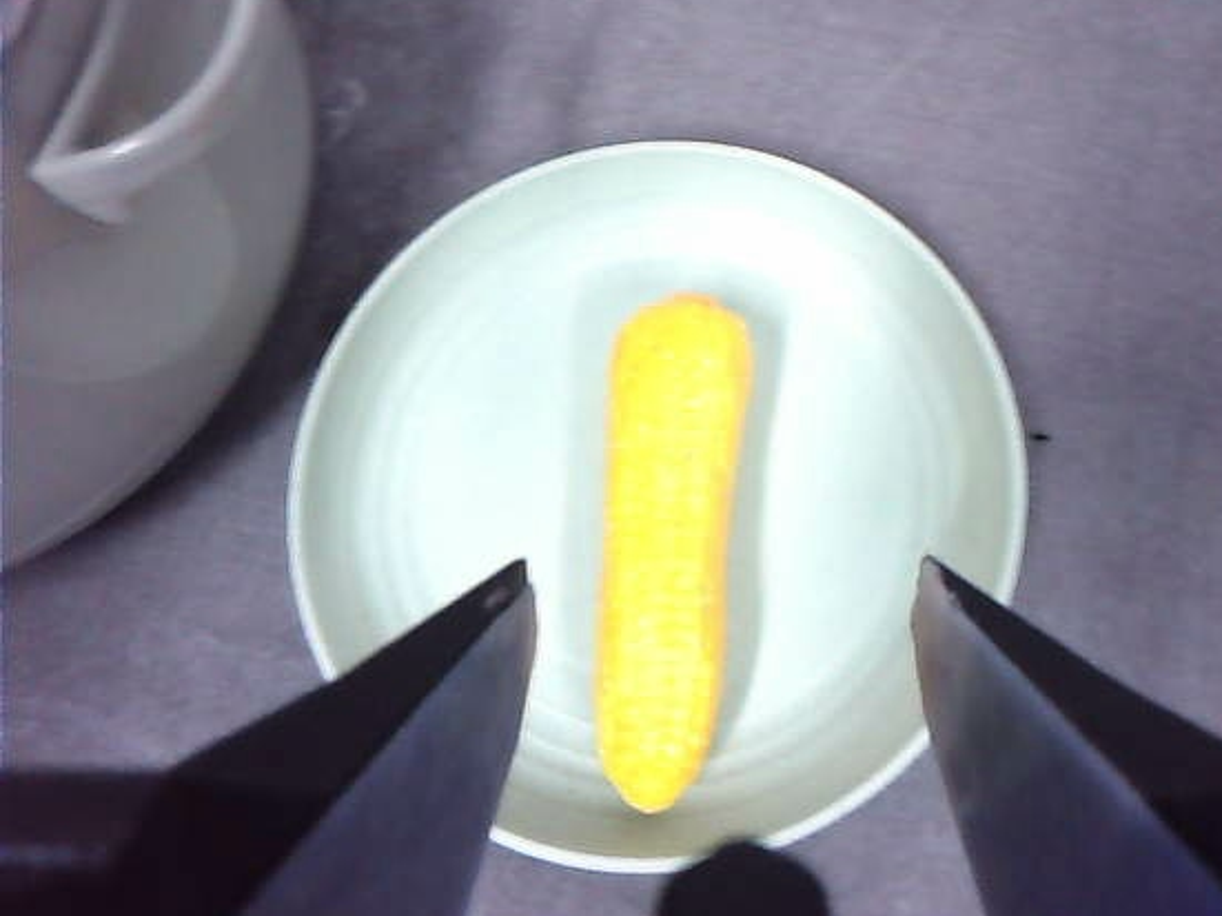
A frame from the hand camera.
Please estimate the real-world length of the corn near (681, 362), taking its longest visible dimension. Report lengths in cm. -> 13.3 cm.
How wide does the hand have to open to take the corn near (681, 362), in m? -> 0.032 m.
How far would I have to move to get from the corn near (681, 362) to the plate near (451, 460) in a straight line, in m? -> 0.083 m.
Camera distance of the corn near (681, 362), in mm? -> 266 mm.
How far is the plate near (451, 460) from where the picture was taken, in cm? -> 29.8 cm.
